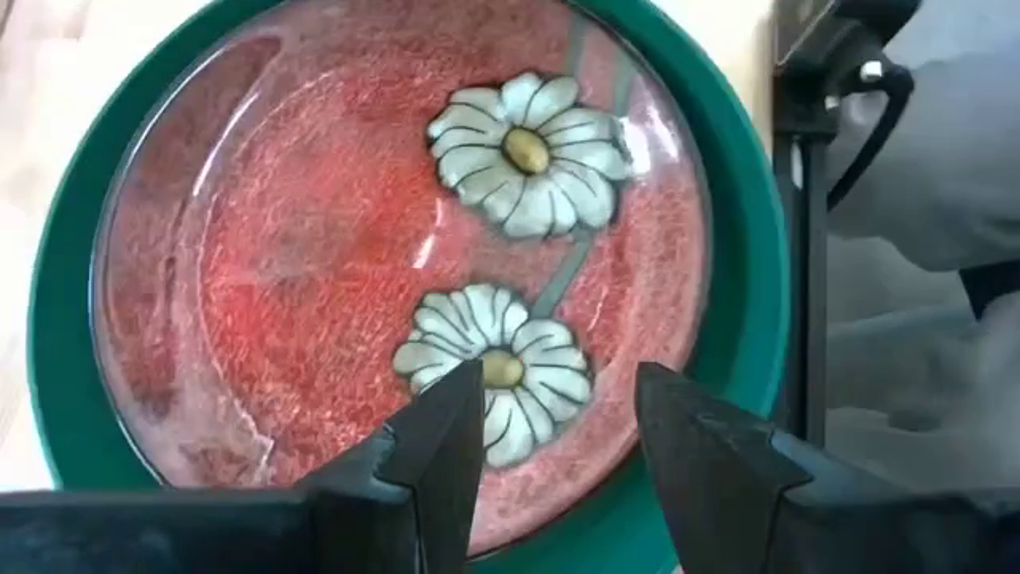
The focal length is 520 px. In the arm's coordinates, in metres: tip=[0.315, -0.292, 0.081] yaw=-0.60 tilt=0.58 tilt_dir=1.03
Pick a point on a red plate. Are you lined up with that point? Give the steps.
Red plate: pixel (399, 254)
Going straight down, the gripper lands at: (553, 393)
Offset right in the image ≈ -0.057 m
Offset up in the image ≈ 0.053 m
Image right, in the arm's axes = (cos(yaw), sin(yaw)) = (cos(-0.60), sin(-0.60)) = (0.825, -0.565)
Image up, in the arm's axes = (-sin(yaw), cos(yaw)) = (0.565, 0.825)
Move = offset right * image right + offset up * image up = -0.057 * (0.825, -0.565) + 0.053 * (0.565, 0.825) = (-0.017, 0.076) m
Goal = tip + move = (0.315, -0.292) + (-0.017, 0.076) = (0.298, -0.216) m
Length of the move = sqrt((-0.017)^2 + 0.076^2) = 0.078 m
Lined up (within 0.02 m)? 0.078 >= 0.02, so no
